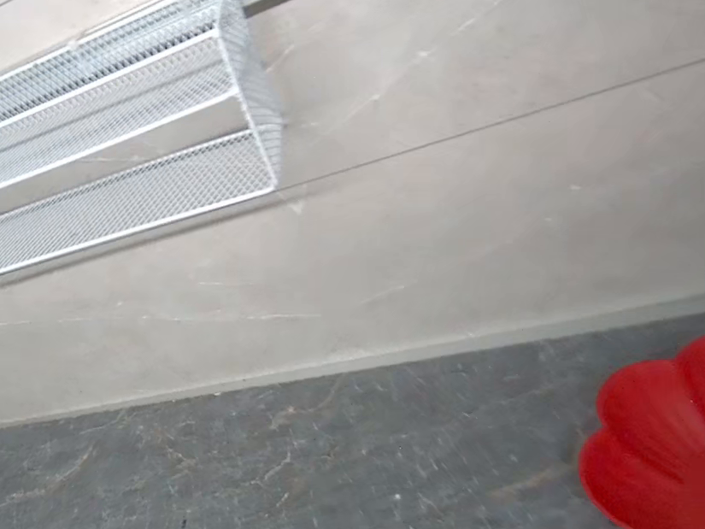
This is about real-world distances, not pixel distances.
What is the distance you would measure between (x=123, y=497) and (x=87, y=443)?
12.2 centimetres

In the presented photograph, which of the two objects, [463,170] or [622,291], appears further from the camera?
[622,291]

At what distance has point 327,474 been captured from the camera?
597 mm

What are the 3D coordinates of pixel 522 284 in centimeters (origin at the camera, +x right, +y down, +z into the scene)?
(16.9, 2.2, 68.2)

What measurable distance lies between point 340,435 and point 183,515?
0.622 feet

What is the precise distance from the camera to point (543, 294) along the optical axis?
2.258 feet

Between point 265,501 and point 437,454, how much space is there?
0.18m

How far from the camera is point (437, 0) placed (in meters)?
0.52

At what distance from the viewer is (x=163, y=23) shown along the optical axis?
0.47 metres

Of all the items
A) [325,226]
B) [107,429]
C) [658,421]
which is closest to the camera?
[658,421]

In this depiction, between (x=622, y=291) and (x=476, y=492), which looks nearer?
(x=476, y=492)

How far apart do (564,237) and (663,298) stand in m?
0.13

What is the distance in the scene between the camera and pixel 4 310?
0.68 meters

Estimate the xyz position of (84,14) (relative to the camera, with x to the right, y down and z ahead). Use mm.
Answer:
(-241, -211, 481)

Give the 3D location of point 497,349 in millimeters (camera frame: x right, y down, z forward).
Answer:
(145, 89, 678)

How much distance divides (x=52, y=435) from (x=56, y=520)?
0.15 meters

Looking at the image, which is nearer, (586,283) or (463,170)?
(463,170)

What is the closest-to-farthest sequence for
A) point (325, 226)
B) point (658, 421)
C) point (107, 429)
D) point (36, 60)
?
point (36, 60), point (658, 421), point (325, 226), point (107, 429)

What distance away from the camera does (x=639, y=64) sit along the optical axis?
0.56 meters

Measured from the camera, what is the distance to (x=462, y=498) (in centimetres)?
55.4

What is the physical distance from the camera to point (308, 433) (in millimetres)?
641

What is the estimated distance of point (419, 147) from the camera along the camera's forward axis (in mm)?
587

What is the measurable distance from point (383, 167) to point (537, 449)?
28.3 centimetres
